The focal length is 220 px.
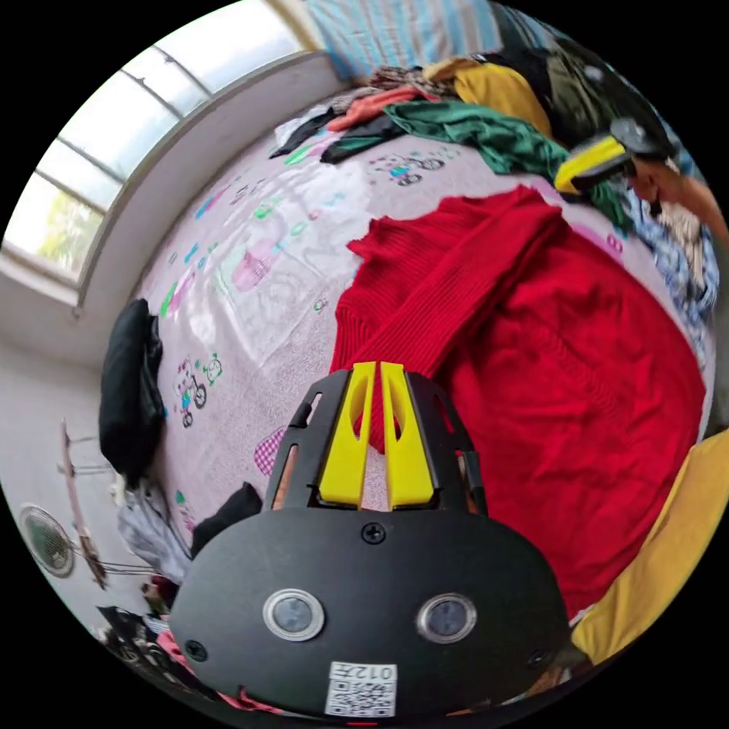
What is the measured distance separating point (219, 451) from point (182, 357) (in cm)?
33.8

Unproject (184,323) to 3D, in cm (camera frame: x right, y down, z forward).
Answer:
(-58.0, -13.4, 55.5)

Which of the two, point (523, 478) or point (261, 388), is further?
point (261, 388)

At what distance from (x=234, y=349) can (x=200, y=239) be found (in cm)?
73.1

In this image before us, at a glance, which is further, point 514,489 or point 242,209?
point 242,209

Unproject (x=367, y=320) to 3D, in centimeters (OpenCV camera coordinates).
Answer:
(0.5, -6.3, 31.0)

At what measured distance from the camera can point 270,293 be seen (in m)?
0.427

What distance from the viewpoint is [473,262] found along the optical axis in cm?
26.2

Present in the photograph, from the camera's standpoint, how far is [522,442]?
0.702 ft

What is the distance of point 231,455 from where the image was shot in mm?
376

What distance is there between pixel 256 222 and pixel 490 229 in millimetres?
635

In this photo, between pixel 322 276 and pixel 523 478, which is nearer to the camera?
pixel 523 478

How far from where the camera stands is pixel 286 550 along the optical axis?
0.041m

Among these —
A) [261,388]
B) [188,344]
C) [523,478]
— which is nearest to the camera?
[523,478]

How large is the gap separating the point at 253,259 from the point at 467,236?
49.9 centimetres

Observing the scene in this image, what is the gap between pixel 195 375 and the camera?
18.56 inches

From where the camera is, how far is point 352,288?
33.5 cm

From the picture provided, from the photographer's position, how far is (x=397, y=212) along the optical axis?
37.5cm

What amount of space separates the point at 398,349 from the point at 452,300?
0.311 ft

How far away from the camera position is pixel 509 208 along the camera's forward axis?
0.861 feet

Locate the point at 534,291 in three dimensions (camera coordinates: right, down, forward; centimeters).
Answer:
(23.3, -10.2, 23.5)

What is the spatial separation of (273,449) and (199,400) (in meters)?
0.286

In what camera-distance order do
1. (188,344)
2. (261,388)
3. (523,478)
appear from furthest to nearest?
(188,344) → (261,388) → (523,478)
